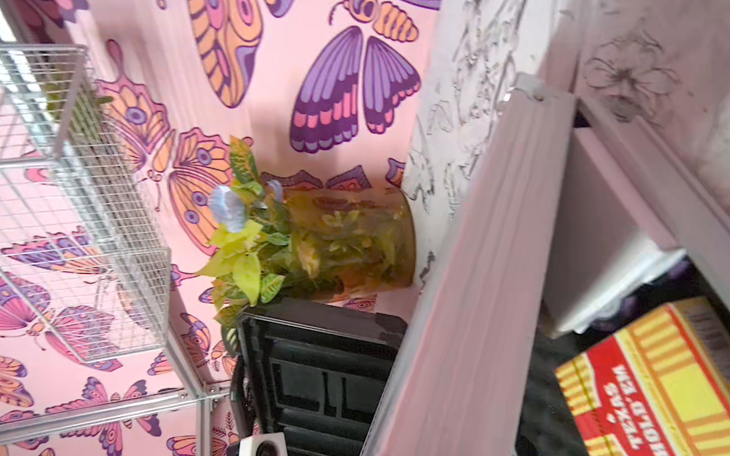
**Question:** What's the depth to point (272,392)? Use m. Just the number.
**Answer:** 0.593

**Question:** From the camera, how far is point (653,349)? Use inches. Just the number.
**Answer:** 6.0

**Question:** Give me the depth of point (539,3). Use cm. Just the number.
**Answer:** 27.5

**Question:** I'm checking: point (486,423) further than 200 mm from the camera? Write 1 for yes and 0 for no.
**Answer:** 0

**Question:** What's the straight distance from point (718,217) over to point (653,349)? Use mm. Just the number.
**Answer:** 60

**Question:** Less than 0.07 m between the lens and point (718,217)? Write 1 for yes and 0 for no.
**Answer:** 0

